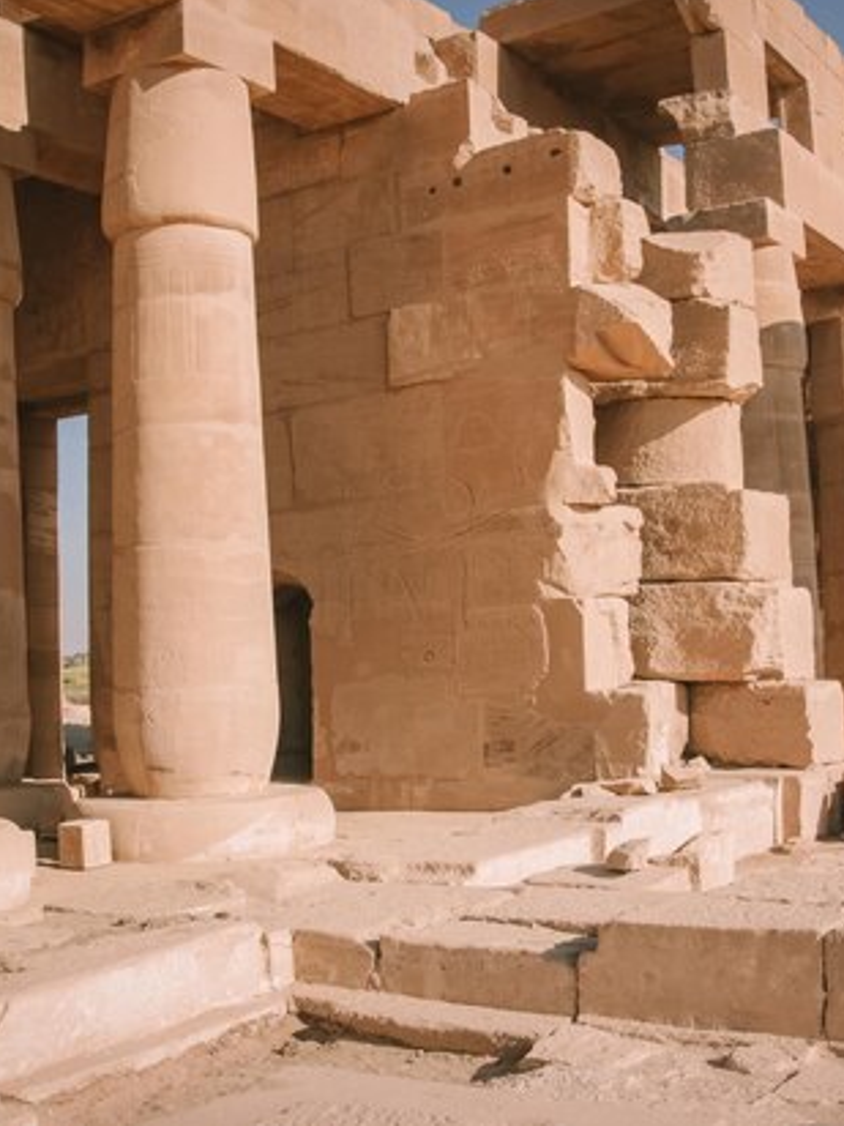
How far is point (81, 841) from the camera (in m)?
8.328
